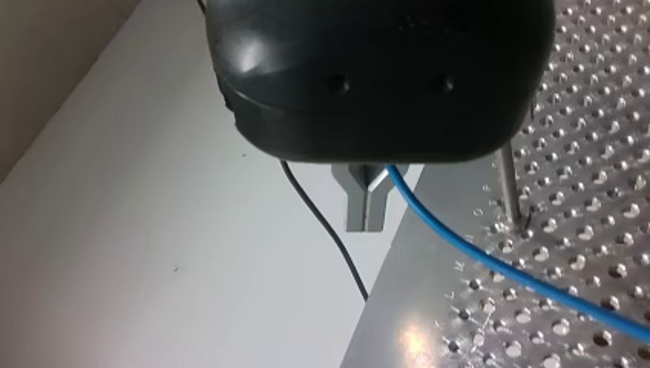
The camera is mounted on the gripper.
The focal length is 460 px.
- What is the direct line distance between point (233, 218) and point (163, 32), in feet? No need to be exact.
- About 4ft, straight-line.
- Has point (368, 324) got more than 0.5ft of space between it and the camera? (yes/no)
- yes
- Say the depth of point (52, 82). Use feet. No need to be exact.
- Roughly 7ft from the viewpoint.
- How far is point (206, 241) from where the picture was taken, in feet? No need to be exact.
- Estimated at 4ft.
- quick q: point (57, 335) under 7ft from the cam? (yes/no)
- yes
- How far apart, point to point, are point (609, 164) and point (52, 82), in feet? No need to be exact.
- I get 8ft.
